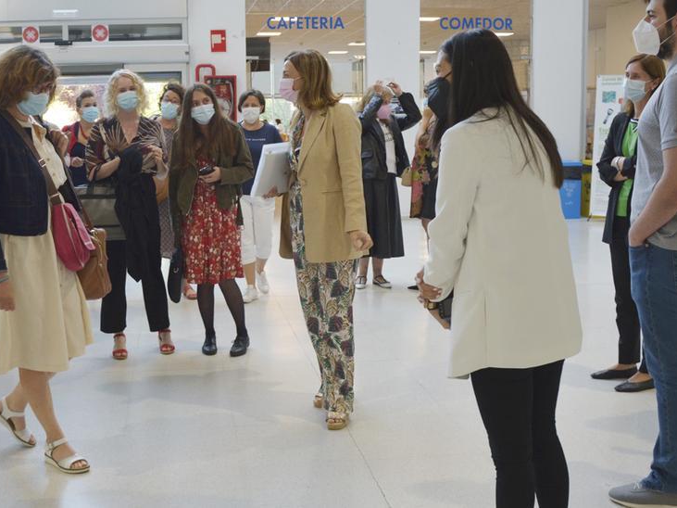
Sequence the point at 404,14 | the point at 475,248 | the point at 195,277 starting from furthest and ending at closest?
the point at 404,14 → the point at 195,277 → the point at 475,248

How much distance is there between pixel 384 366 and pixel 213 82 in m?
6.96

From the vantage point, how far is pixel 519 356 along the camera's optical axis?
2219mm

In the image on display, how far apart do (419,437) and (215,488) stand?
94 centimetres

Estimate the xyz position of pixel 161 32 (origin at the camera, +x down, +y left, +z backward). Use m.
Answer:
(-2.74, 2.20, -10.97)

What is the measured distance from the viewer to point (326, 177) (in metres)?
3.73

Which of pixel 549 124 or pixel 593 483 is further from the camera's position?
pixel 549 124

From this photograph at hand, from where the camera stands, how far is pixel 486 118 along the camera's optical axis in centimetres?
225

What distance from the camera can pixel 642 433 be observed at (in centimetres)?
379

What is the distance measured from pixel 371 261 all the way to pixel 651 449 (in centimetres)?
405

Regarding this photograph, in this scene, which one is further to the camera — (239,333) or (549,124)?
(549,124)

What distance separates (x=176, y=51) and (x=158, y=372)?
22.3 feet

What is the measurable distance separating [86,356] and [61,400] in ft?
2.91

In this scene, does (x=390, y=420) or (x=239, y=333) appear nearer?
(x=390, y=420)

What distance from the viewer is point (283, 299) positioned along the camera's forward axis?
6.75 m

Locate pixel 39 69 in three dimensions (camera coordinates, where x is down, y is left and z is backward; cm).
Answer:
(-65, 106, -311)

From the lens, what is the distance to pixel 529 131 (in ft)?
7.45

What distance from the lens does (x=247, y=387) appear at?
448cm

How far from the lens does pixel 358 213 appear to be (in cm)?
367

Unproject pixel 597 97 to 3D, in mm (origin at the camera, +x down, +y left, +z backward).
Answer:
(-1989, -3293, -11655)

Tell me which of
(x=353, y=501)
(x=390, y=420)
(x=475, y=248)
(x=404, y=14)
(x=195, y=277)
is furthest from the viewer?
(x=404, y=14)

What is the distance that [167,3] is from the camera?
427 inches

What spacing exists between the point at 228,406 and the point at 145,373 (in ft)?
2.61
